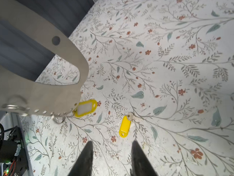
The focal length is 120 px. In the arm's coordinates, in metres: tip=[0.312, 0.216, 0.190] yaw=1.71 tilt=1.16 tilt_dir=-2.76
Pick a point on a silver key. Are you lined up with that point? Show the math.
Silver key: pixel (131, 117)
Where the gripper would land, going straight down: (159, 161)
Gap right in the picture ≈ -0.046 m
Gap up in the picture ≈ 0.084 m
Picture right, in the arm's axes = (cos(yaw), sin(yaw)) = (cos(1.71), sin(1.71)) = (-0.139, 0.990)
Picture up, in the arm's axes = (-sin(yaw), cos(yaw)) = (-0.990, -0.139)
Move = gap right × picture right + gap up × picture up = -0.046 × (-0.139, 0.990) + 0.084 × (-0.990, -0.139) = (-0.077, -0.057) m
Goal = tip + move = (0.312, 0.216) + (-0.077, -0.057) = (0.235, 0.159) m
Distance to move = √((-0.077)² + (-0.057)²) = 0.096 m
Lined up (within 0.02 m)? 0.096 ≥ 0.02, so no
